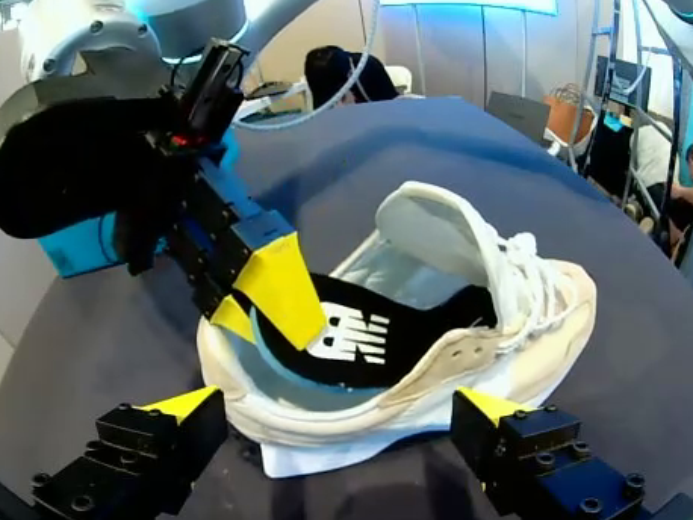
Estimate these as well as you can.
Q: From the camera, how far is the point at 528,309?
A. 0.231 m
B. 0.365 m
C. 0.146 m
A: C
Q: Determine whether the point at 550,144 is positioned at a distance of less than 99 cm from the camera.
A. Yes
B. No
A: B
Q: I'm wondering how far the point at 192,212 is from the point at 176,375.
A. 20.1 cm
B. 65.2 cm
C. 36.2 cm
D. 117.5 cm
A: A
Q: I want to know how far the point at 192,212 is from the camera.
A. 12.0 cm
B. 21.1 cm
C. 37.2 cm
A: A
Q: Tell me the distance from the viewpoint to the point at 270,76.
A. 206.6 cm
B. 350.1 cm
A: A
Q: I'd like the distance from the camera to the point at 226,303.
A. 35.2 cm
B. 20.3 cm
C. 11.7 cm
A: C
